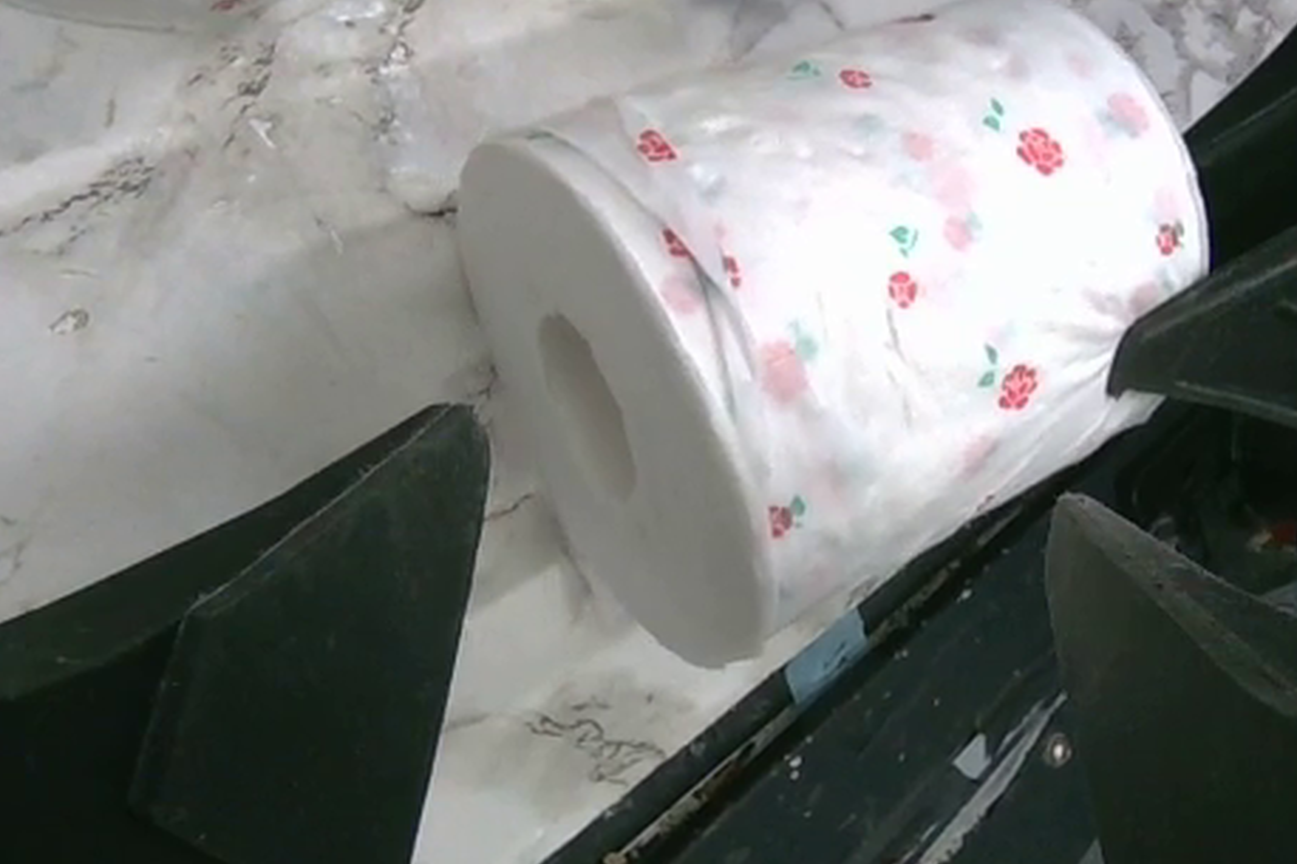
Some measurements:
**Question:** Jaw opening for the white paper towel roll @ (811, 301)?
[a] 4.6 centimetres
[b] 9.1 centimetres
[c] 17.9 centimetres
**Answer:** b

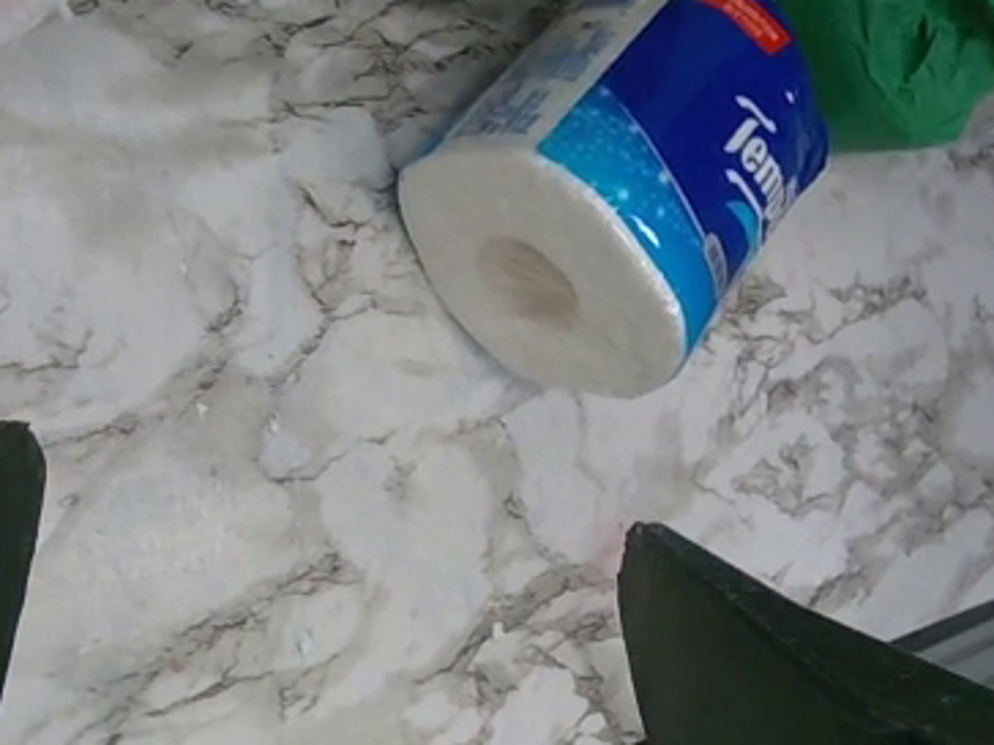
**Question:** Jaw opening for the roll @ (585, 216)?
[a] 9.8 centimetres
[b] 33.6 centimetres
[c] 62.2 centimetres
[d] 18.2 centimetres
**Answer:** a

